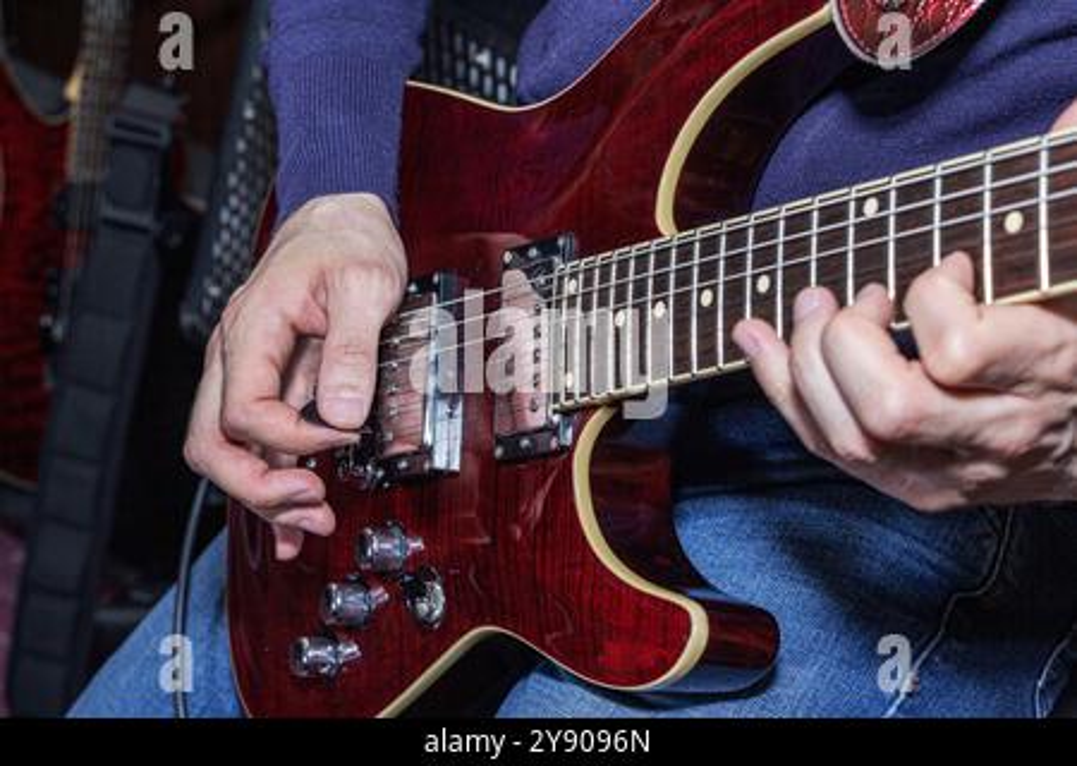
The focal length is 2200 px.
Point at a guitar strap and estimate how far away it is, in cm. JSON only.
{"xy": [92, 412], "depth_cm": 126.4}
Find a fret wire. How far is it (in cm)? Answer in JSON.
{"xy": [1044, 216], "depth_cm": 68.1}
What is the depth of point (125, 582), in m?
1.342
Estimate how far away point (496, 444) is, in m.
0.854
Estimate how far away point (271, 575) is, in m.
0.951
